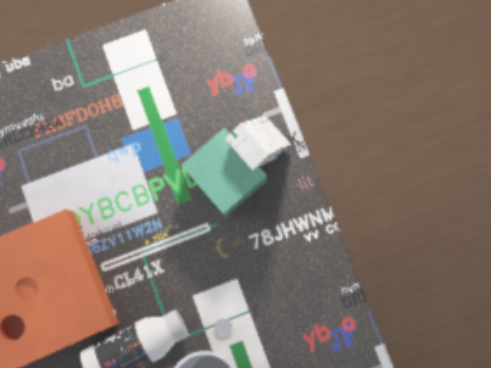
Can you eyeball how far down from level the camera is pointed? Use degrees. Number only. 84
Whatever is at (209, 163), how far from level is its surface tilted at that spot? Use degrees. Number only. 0
